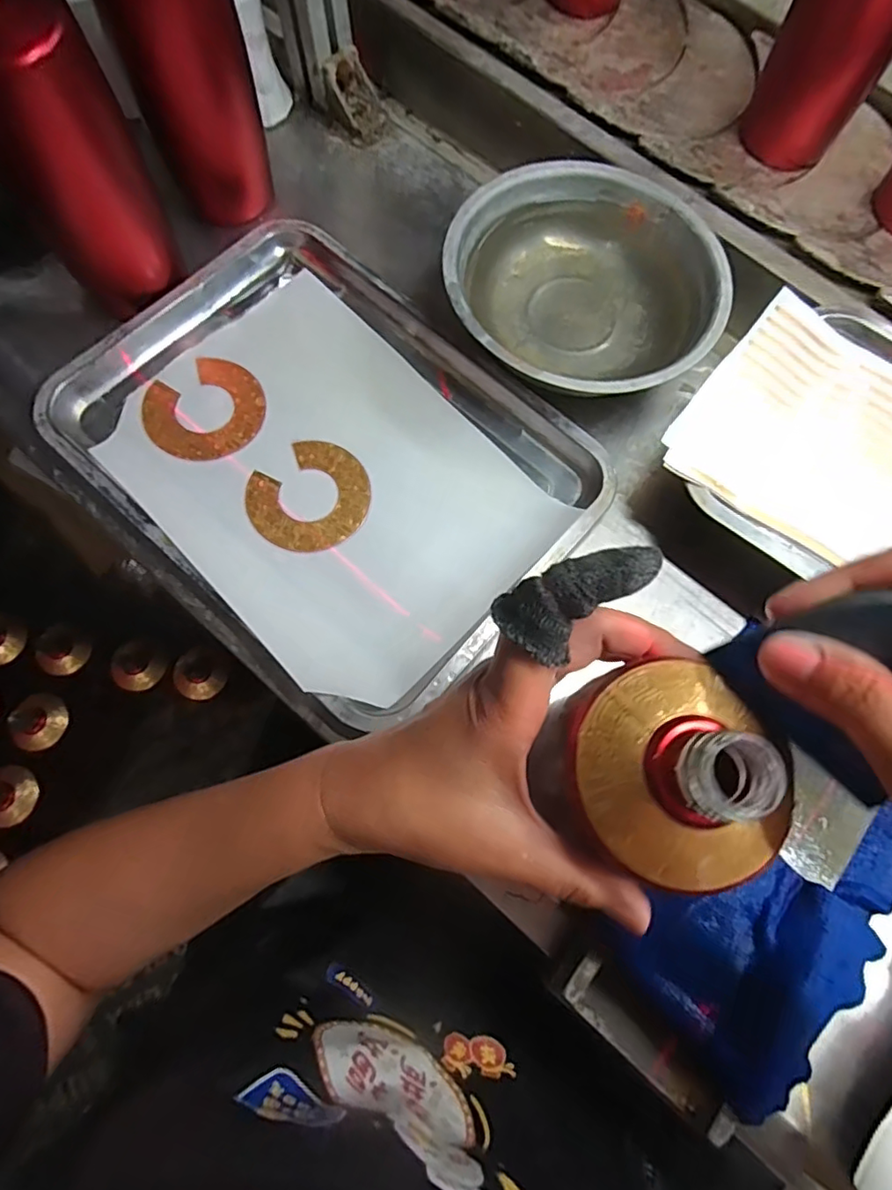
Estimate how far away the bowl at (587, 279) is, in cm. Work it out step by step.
Edges: (442, 280), (734, 280)
True span: about 21.2 cm
Apparent span = 734 - 442 = 292 px
Focal length: about 570 px
Distance = focal length * true span / apparent span = 570 * 21.2 / 292 = 41.4 cm
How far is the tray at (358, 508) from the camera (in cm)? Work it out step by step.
Edges: (132, 318), (491, 652)
True span: about 33.9 cm
Apparent span = sqrt((491 - 132)^2 + (652 - 318)^2) = 490 px
Distance = focal length * true span / apparent span = 570 * 33.9 / 490 = 39.4 cm
